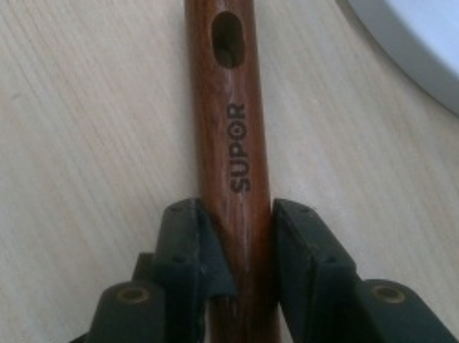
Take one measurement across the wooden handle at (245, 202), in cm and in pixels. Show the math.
Real size ≈ 1.4 cm
Edges: (205, 206), (269, 201)
Size in pixels = √((269 − 205)² + (206 − 201)²) = 64 px
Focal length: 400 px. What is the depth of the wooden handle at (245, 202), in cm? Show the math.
Distance = focal length × real size / size in pixels = 400 × 1.4 / 64 = 8.8 cm
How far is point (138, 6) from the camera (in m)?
0.111
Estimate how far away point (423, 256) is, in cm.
11.5
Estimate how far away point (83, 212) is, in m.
0.110
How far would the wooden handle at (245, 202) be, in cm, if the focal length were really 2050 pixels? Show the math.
Distance = focal length × real size / size in pixels = 2050 × 1.4 / 64 = 44.8 cm
